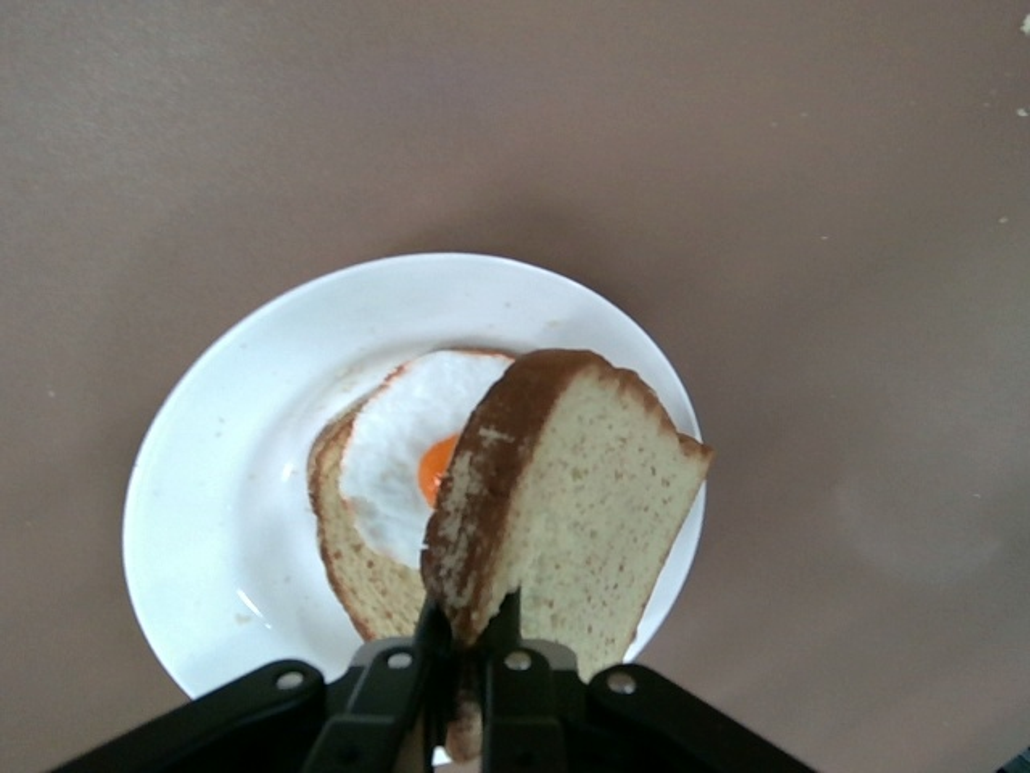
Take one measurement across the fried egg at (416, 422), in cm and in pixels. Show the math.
True span ≈ 7.8 cm
Edge pixels: (363, 540), (450, 350)
Span in the image = √((450 - 363)² + (540 - 350)²) = 209 px
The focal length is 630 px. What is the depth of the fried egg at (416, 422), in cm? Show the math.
Distance = focal length × true span / span in the image = 630 × 7.8 / 209 = 23.5 cm
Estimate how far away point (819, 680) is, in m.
0.38
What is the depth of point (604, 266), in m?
0.26
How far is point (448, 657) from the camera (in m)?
0.13
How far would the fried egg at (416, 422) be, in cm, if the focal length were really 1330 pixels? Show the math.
Distance = focal length × true span / span in the image = 1330 × 7.8 / 209 = 49.6 cm
